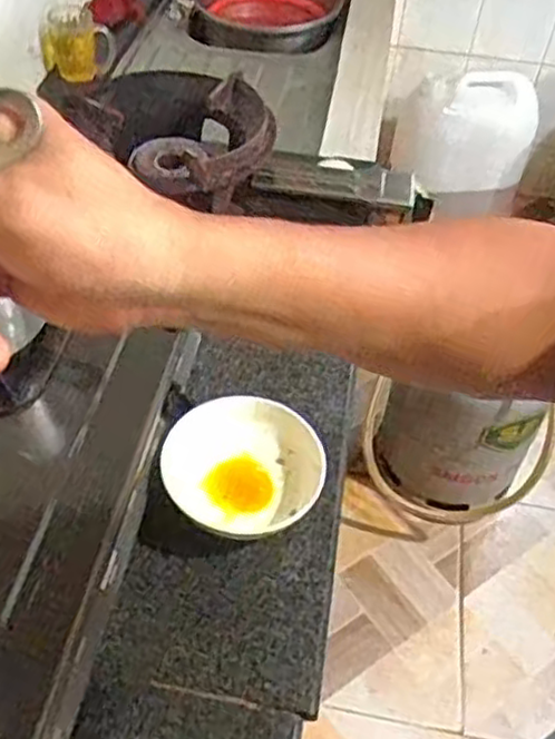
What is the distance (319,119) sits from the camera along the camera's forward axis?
1636 mm

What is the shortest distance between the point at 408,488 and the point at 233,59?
0.969m

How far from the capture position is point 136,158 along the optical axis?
118.3cm

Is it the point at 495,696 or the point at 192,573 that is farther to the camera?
the point at 495,696

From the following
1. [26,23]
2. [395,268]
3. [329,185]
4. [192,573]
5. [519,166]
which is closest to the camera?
[395,268]

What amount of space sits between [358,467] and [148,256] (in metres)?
1.412

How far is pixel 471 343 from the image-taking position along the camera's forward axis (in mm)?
372

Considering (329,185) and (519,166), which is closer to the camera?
(329,185)

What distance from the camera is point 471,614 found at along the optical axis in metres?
1.514

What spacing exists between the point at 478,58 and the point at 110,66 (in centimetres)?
128.6

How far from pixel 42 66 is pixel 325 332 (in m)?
1.333

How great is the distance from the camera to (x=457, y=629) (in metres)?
1.491

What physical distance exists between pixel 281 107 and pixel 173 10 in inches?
16.97

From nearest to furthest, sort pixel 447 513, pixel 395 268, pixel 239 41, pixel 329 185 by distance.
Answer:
1. pixel 395 268
2. pixel 329 185
3. pixel 447 513
4. pixel 239 41

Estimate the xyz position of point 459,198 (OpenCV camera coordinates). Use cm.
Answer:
(48.6, -45.8, 208.4)

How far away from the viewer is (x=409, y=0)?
2109 millimetres

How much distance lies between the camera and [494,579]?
1561 mm

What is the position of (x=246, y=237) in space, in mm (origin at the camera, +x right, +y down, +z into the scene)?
(-13, -54, 317)

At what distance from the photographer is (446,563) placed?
1575mm

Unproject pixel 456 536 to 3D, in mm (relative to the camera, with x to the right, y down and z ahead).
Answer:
(362, 340, 1603)

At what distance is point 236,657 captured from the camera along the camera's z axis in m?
0.753

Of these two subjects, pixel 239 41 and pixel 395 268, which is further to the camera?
pixel 239 41

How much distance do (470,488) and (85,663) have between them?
3.406 ft
